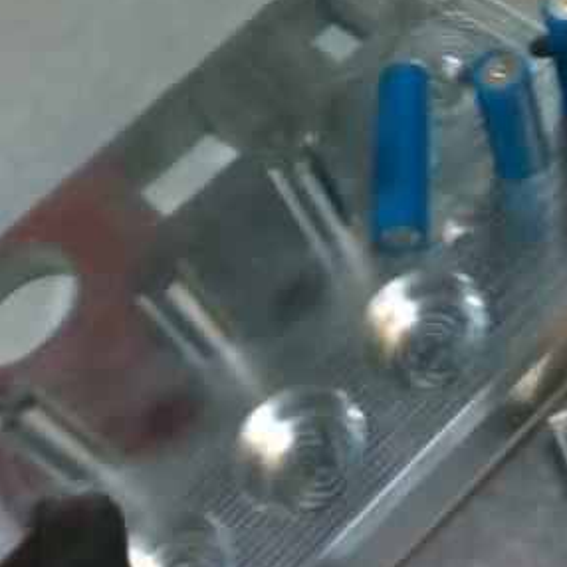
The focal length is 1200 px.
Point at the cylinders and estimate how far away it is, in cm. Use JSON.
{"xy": [399, 155], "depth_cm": 39.0}
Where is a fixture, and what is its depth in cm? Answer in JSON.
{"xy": [179, 300], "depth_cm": 36.1}
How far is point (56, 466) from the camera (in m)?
0.37
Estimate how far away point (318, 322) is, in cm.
38.4
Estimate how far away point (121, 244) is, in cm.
42.5
